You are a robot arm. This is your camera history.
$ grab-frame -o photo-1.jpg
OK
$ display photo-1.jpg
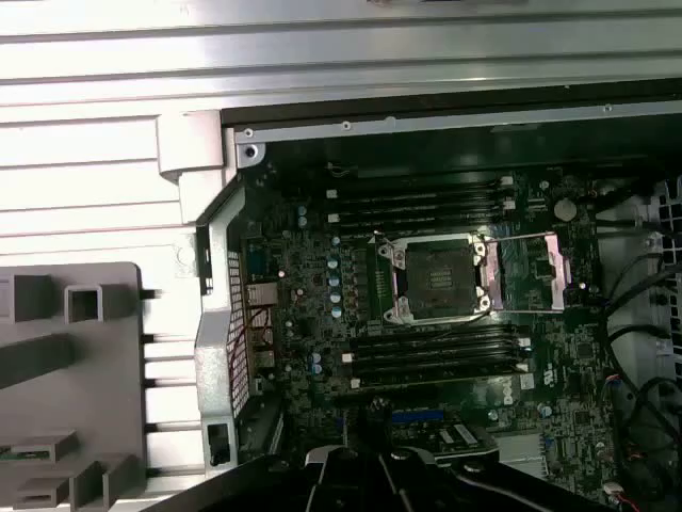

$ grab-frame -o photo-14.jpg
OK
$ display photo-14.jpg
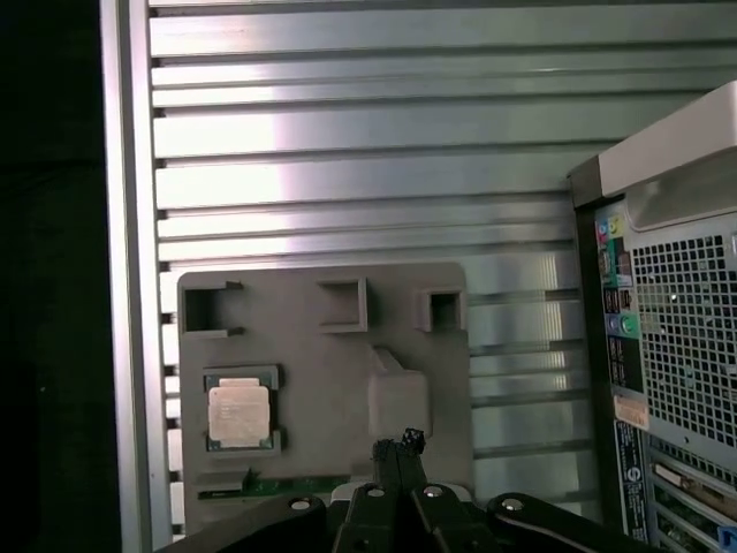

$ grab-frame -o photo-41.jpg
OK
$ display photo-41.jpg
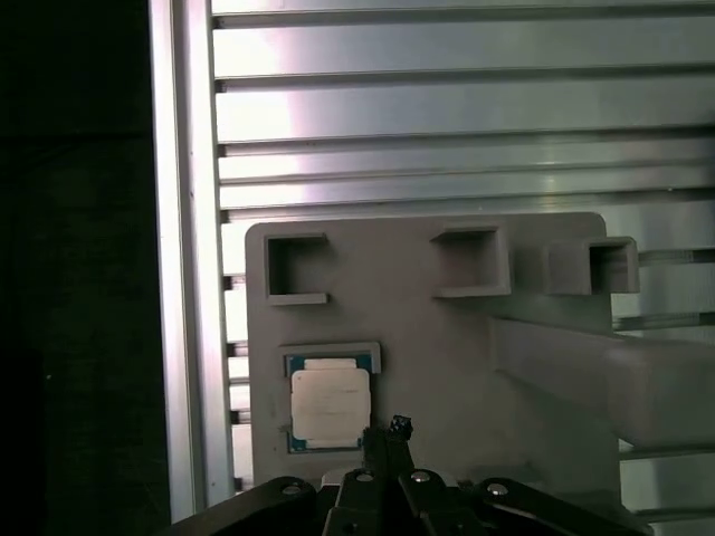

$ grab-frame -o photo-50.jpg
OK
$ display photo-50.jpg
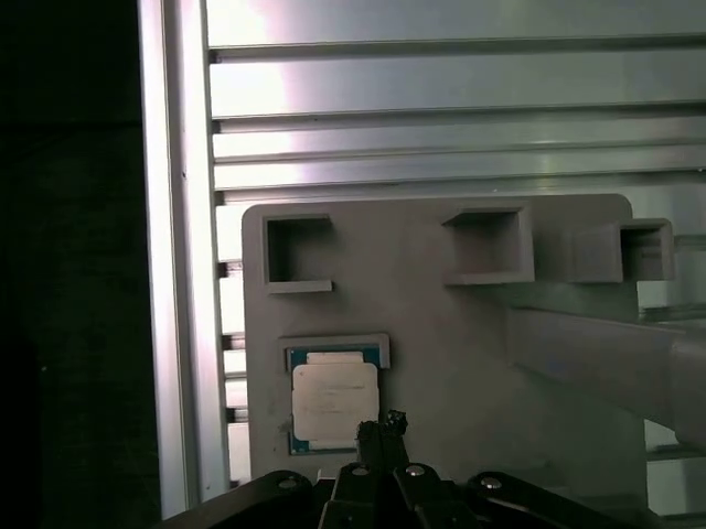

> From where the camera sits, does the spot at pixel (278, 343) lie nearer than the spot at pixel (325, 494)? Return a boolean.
False
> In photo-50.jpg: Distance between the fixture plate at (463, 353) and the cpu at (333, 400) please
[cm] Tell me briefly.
Roughly 7.5 centimeters in a straight line.
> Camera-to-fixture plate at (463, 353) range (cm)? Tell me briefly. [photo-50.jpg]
I'd estimate 23.8 centimeters.
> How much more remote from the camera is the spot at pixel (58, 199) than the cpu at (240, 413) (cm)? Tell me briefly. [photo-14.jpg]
I'd say 84.4 centimeters.
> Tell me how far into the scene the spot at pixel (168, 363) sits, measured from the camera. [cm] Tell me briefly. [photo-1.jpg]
37.7 centimeters from the camera.
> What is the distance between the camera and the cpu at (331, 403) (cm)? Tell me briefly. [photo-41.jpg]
The cpu at (331, 403) sits about 24.2 centimeters away.
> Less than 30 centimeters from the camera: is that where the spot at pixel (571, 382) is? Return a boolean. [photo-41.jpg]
True
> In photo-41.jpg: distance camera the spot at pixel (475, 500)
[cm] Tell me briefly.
Its depth is about 10.8 centimeters.
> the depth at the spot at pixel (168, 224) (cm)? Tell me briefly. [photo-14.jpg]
The camera is 35.0 centimeters from the spot at pixel (168, 224).
